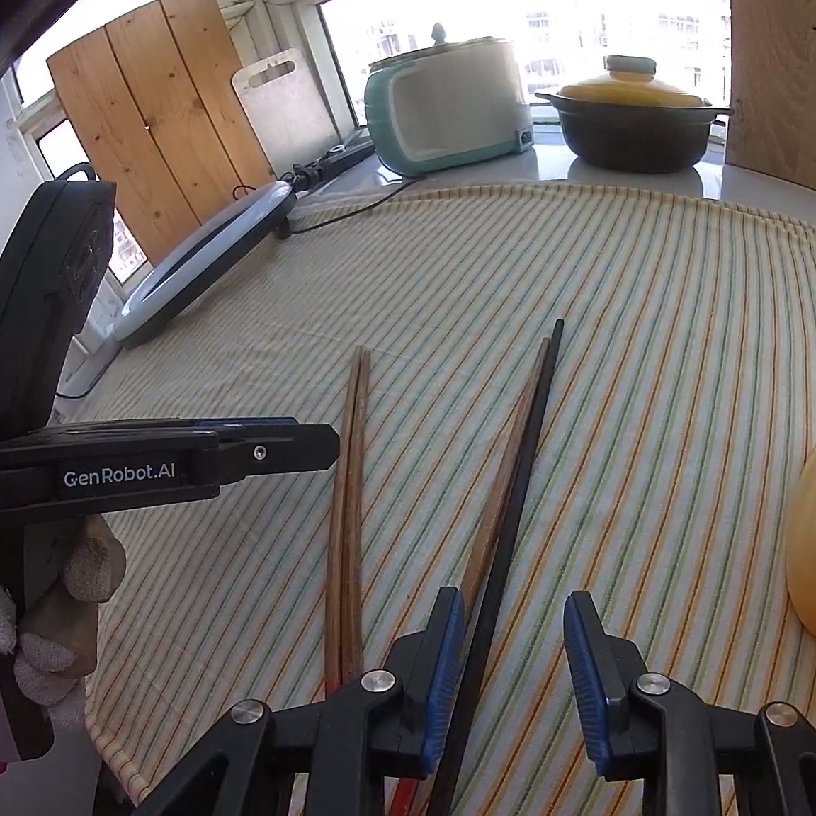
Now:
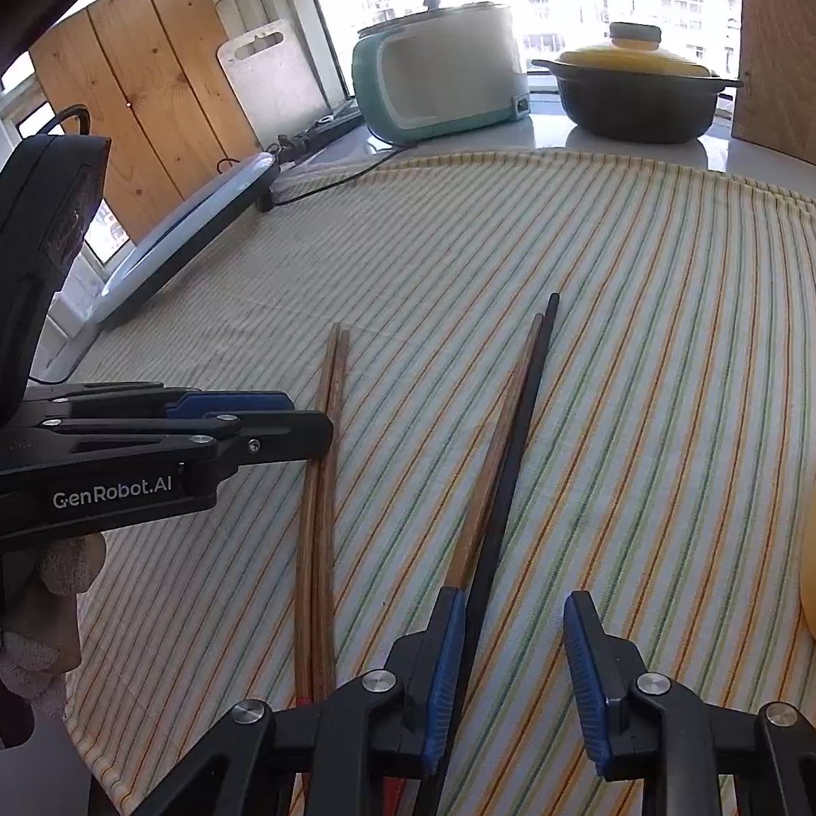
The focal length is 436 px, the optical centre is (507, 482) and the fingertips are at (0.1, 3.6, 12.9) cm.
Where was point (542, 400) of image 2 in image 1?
[550, 415]
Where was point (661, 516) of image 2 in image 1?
[657, 516]
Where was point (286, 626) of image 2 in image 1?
[316, 619]
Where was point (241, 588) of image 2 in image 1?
[272, 585]
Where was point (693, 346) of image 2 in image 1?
[686, 362]
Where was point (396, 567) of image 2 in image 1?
[419, 563]
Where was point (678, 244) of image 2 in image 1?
[673, 269]
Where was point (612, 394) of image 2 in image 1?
[612, 408]
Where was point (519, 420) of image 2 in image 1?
[529, 433]
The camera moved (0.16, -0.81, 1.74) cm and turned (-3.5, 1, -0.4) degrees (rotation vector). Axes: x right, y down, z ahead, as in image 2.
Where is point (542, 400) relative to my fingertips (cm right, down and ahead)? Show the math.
Match in image 1: (550, 415)
Lens distortion: small
Corrected for the turn = (550, 415) rotated by (3.5, -1, 0.4) degrees = (543, 388)
Shift in y = 388 - 400 = -12 px
Pixels from centre = 388 - 482 = -94 px
Depth = (focal length * move down - pixels from centre * move ahead) / shift = (436 * (-0.81) - (-94) * 1.74) / (-12) = (-353.16 - (-163.56)) / (-12) = -189.6 / (-12) = 15.8 cm
Right of the camera = (x - centre x) * depth / focal length = (542 - 507) * 15.8 / 436 = 1.3 cm
Down from the camera = (y - centre y) * depth / focal length = (400 - 482) * 15.8 / 436 = -3.0 cm
Offset = (right, down, depth) - fingertips = (1.3, -3.0, 15.8) - (0.1, 3.6, 12.9) = (1.2, -6.6, 2.9) cm
Would closing now pinch that exact spot? no
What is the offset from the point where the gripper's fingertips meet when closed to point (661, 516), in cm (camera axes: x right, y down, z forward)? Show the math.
Match in image 1: (657, 516)
Lens distortion: small
Corrected for the turn = (657, 516) rotated by (3.5, -1, 0.4) degrees = (648, 490)
Shift in y = 490 - 516 = -26 px
Pixels from centre = 490 - 482 = 8 px
Depth = (focal length * move down - pixels from centre * move ahead) / shift = (436 * (-0.81) - 8 * 1.74) / (-26) = (-353.16 - 13.92) / (-26) = -367.08 / (-26) = 14.1 cm
Right of the camera ~ 5.2 cm
Down from the camera ~ 1.2 cm
Offset = (right, down, depth) - fingertips = (5.2, 1.2, 14.1) - (0.1, 3.6, 12.9) = (5.1, -2.4, 1.2) cm
Would closing now pinch that exact spot? no
